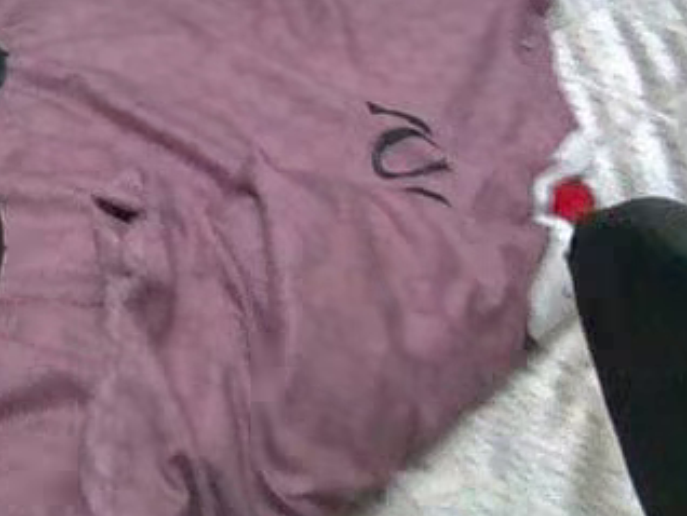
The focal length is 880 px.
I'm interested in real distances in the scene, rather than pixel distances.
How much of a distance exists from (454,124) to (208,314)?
229 mm

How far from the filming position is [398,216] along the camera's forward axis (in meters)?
0.41

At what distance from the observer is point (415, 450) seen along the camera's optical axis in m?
0.38

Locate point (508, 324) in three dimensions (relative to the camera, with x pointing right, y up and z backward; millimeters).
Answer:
(72, -29, -412)

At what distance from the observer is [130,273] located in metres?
0.34

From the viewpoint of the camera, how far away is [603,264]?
102mm

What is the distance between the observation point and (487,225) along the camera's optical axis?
44.1 centimetres

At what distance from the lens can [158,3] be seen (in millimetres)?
615

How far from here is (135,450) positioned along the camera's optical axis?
0.31 meters

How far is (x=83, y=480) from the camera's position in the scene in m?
0.30

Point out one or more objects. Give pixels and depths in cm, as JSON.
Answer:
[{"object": "blanket", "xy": [260, 109], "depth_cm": 52.5}]

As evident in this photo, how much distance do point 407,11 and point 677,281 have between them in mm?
551

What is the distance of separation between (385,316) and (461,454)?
0.07m

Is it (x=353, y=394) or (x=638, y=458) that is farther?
(x=353, y=394)

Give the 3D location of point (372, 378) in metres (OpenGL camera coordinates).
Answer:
(0.011, -0.047, -0.360)

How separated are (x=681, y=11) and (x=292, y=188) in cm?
41.6

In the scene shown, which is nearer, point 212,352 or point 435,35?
point 212,352

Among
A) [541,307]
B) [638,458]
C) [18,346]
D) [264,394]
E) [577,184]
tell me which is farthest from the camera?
[577,184]
